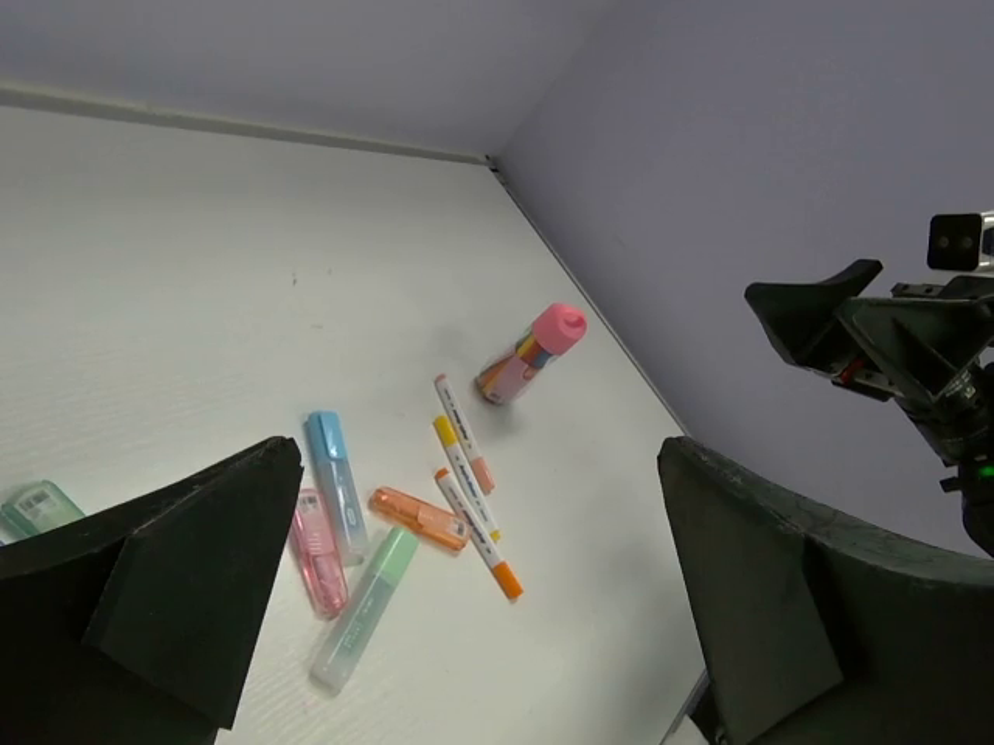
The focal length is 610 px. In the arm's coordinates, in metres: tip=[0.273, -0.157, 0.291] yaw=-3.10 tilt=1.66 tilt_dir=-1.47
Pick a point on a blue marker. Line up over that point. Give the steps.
Blue marker: at (326, 441)
Where the gripper would land: (181, 731)
Error right in the image ≈ 0.031 m
Error up in the image ≈ 0.197 m
Image right, in the arm's axes = (cos(yaw), sin(yaw)) = (cos(-3.10), sin(-3.10)) = (-0.999, -0.042)
Image up, in the arm's axes = (-sin(yaw), cos(yaw)) = (0.042, -0.999)
Move = error right × image right + error up × image up = 0.031 × (-0.999, -0.042) + 0.197 × (0.042, -0.999) = (-0.023, -0.198) m
Target = tip + move = (0.273, -0.157) + (-0.023, -0.198) = (0.250, -0.355) m
Distance to move = √((-0.023)² + (-0.198)²) = 0.199 m
Already lined up (within 0.02 m)? 0.199 ≥ 0.02, so no
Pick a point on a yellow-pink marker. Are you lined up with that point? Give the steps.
Yellow-pink marker: at (454, 410)
Where the gripper would land: (181, 731)
Error right in the image ≈ 0.143 m
Error up in the image ≈ 0.293 m
Image right, in the arm's axes = (cos(yaw), sin(yaw)) = (cos(-3.10), sin(-3.10)) = (-0.999, -0.042)
Image up, in the arm's axes = (-sin(yaw), cos(yaw)) = (0.042, -0.999)
Move = error right × image right + error up × image up = 0.143 × (-0.999, -0.042) + 0.293 × (0.042, -0.999) = (-0.131, -0.299) m
Target = tip + move = (0.273, -0.157) + (-0.131, -0.299) = (0.142, -0.456) m
Distance to move = √((-0.131)² + (-0.299)²) = 0.326 m
Lined up (within 0.02 m)? 0.326 ≥ 0.02, so no
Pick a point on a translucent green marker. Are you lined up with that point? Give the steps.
Translucent green marker: at (344, 647)
Where the gripper would land: (181, 731)
Error right in the image ≈ 0.076 m
Error up in the image ≈ 0.058 m
Image right, in the arm's axes = (cos(yaw), sin(yaw)) = (cos(-3.10), sin(-3.10)) = (-0.999, -0.042)
Image up, in the arm's axes = (-sin(yaw), cos(yaw)) = (0.042, -0.999)
Move = error right × image right + error up × image up = 0.076 × (-0.999, -0.042) + 0.058 × (0.042, -0.999) = (-0.073, -0.061) m
Target = tip + move = (0.273, -0.157) + (-0.073, -0.061) = (0.200, -0.218) m
Distance to move = √((-0.073)² + (-0.061)²) = 0.095 m
Lined up (within 0.02 m)? 0.095 ≥ 0.02, so no
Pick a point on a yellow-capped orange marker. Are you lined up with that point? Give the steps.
Yellow-capped orange marker: at (454, 495)
Where the gripper would land: (181, 731)
Error right in the image ≈ 0.151 m
Error up in the image ≈ 0.202 m
Image right, in the arm's axes = (cos(yaw), sin(yaw)) = (cos(-3.10), sin(-3.10)) = (-0.999, -0.042)
Image up, in the arm's axes = (-sin(yaw), cos(yaw)) = (0.042, -0.999)
Move = error right × image right + error up × image up = 0.151 × (-0.999, -0.042) + 0.202 × (0.042, -0.999) = (-0.142, -0.208) m
Target = tip + move = (0.273, -0.157) + (-0.142, -0.208) = (0.131, -0.365) m
Distance to move = √((-0.142)² + (-0.208)²) = 0.252 m
Lined up (within 0.02 m)? 0.252 ≥ 0.02, so no
